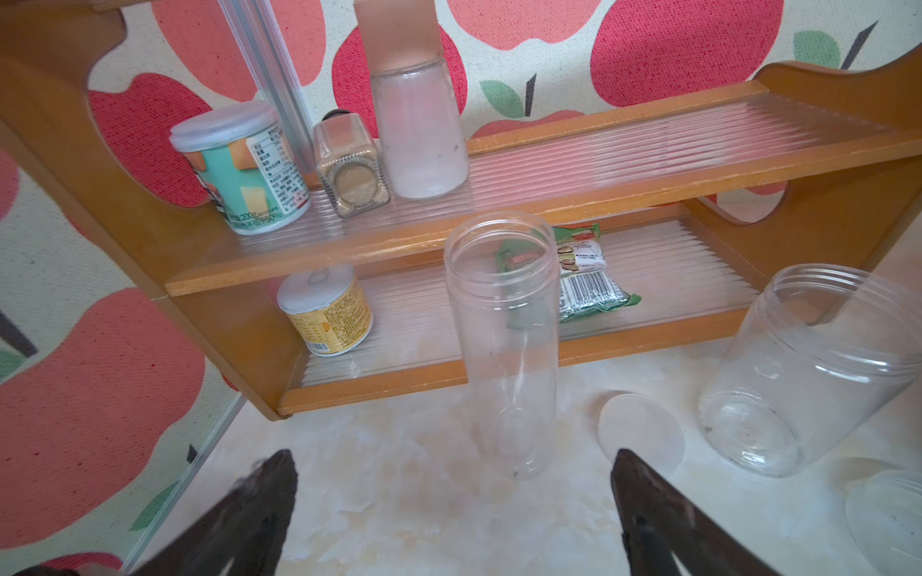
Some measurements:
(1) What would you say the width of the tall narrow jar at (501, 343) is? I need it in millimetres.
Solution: 49
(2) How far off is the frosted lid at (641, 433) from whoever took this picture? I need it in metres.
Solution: 0.243
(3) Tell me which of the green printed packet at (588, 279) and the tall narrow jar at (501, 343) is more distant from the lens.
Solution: green printed packet
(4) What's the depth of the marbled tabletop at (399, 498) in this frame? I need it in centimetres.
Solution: 23.9
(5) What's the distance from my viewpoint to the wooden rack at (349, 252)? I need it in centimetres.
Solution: 19.7
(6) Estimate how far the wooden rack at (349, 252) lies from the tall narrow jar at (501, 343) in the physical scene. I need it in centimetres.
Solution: 10.6
